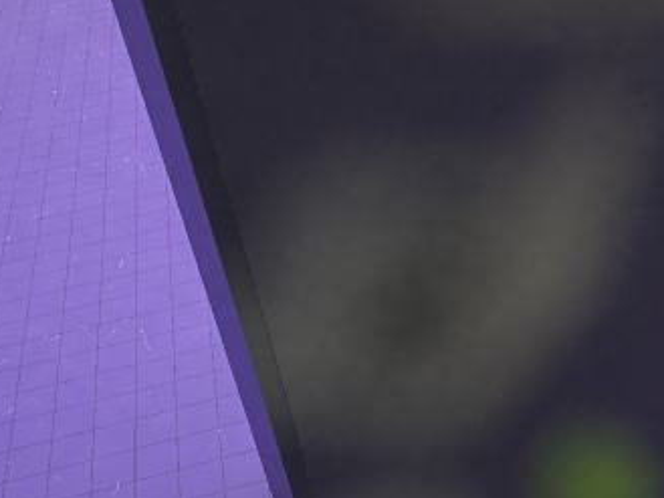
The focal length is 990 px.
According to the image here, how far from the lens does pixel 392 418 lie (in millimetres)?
406

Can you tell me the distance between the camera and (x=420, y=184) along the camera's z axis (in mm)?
344

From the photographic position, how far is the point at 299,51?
30.2 centimetres

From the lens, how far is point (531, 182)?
35.9cm

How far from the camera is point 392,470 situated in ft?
1.390

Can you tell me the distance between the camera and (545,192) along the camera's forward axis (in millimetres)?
364

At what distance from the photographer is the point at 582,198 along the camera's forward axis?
372 mm

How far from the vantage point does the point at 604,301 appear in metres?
0.409

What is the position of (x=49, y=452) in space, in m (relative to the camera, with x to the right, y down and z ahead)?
(-0.240, 0.176, 0.917)

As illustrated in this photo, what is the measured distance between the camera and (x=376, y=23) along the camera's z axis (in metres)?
0.304
